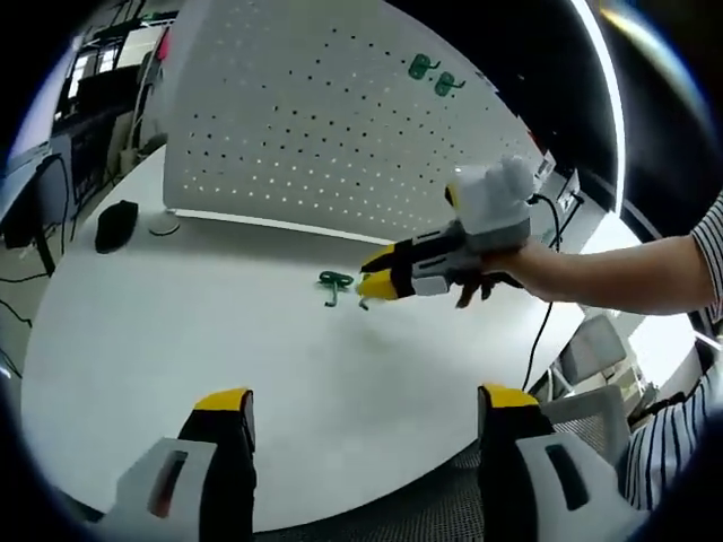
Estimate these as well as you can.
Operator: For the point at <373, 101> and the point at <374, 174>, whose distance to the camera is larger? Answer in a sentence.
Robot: The point at <374, 174> sits farther back.
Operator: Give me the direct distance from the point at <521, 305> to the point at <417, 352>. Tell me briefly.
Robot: About 19.5 inches, straight-line.
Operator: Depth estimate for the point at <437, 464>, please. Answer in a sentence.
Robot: That's 7.0 inches.
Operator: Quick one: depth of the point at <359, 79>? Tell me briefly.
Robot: 9.1 inches from the camera.
